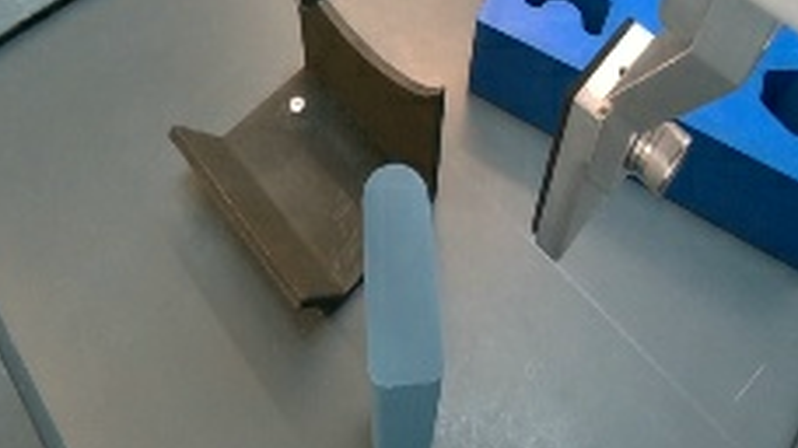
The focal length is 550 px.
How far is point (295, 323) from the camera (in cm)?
30.4
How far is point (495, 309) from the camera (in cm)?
31.0
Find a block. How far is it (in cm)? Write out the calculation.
Position in the image: (404, 355)
Edge pixels: (368, 353), (438, 349)
Size in the image = √((438 - 368)² + (353 - 349)²) = 70 px
Physical size ≈ 1.8 cm
Depth = focal length · physical size / size in the image = 550 · 1.8 / 70 = 14.1 cm
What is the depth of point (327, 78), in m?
0.363
